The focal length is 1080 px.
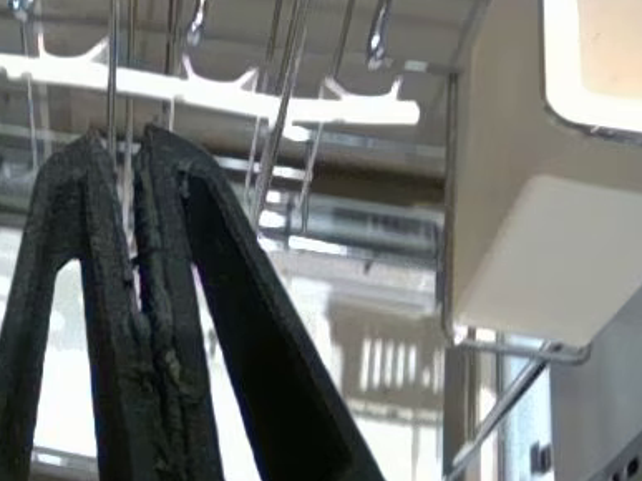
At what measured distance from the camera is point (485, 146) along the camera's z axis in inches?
19.56

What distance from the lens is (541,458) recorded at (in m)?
0.77

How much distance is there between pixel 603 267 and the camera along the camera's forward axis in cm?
46.0

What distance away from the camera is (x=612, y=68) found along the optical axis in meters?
0.45

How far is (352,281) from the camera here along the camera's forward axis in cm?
95.2

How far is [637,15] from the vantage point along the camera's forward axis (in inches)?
17.13

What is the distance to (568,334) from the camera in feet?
1.68

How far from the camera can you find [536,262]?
1.517 feet
